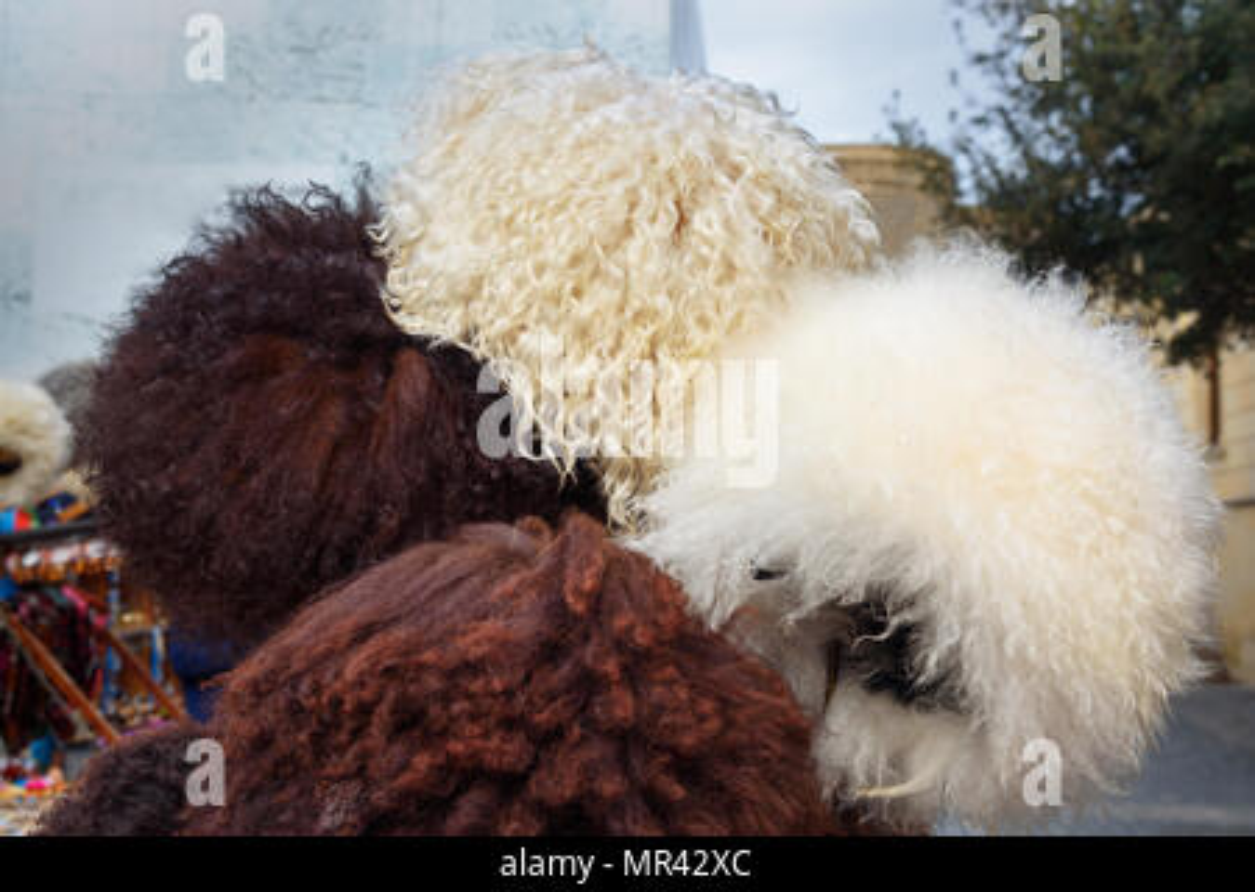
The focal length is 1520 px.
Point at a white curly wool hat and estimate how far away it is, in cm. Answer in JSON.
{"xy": [957, 539], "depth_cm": 79.6}
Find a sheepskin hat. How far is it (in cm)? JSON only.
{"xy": [511, 703], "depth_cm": 74.9}
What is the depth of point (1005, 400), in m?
0.82
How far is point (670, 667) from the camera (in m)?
0.78
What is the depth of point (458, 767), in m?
0.74
